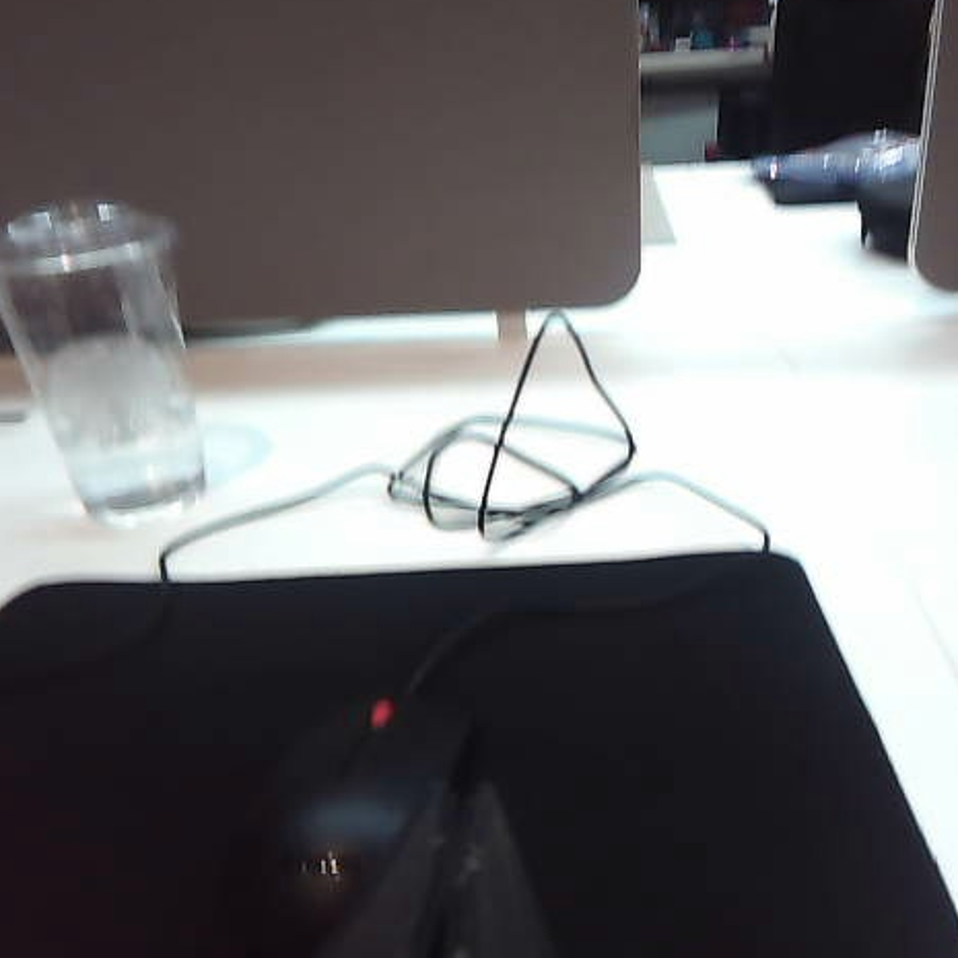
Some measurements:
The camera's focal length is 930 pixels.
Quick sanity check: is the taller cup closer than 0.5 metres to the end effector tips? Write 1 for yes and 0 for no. 1
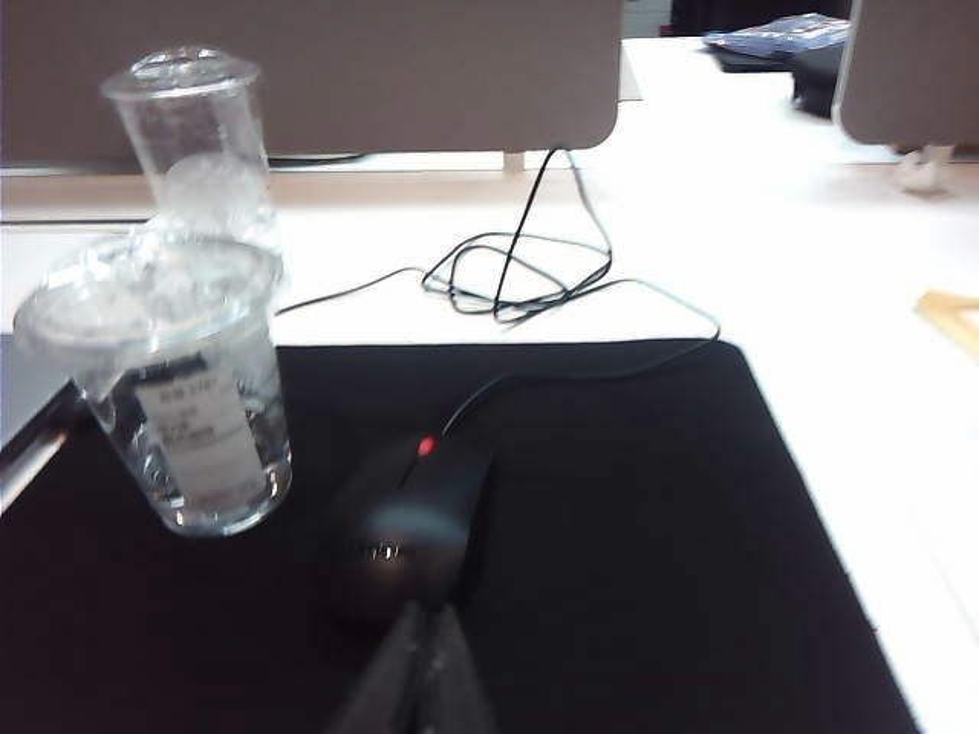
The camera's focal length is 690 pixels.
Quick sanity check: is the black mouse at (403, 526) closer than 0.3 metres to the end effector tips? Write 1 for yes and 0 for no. 1
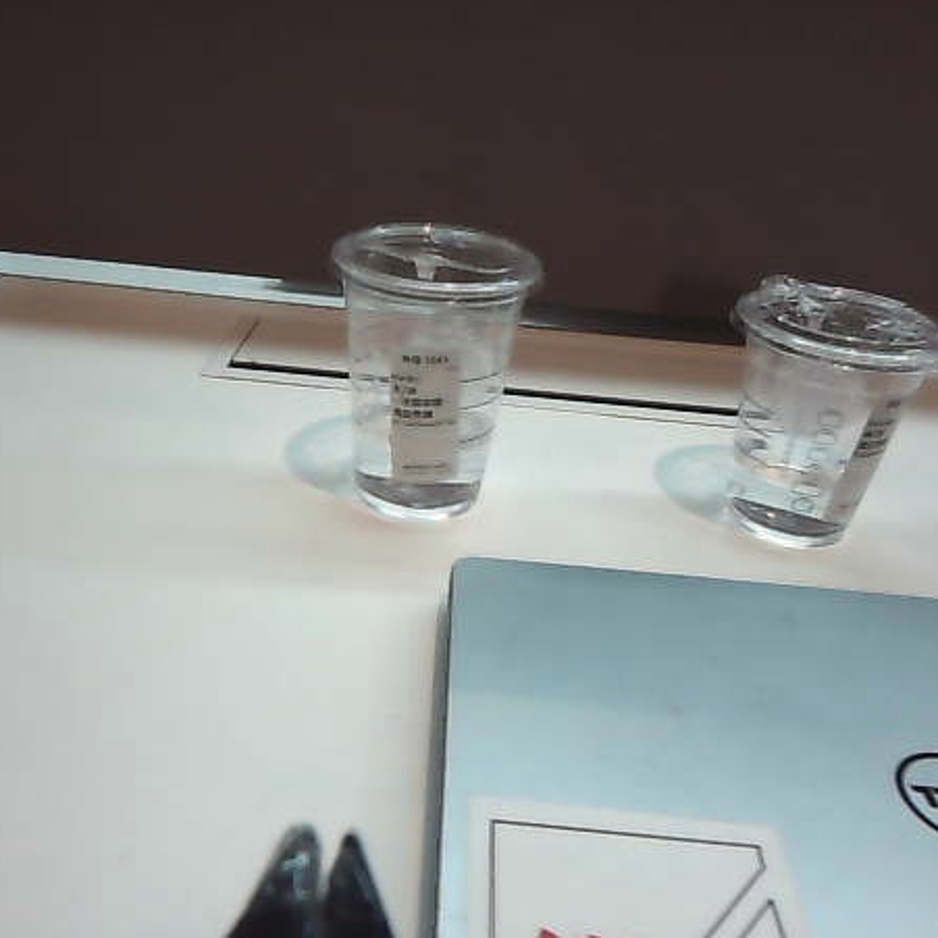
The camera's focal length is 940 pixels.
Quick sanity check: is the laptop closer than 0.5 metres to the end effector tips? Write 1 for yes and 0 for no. 1
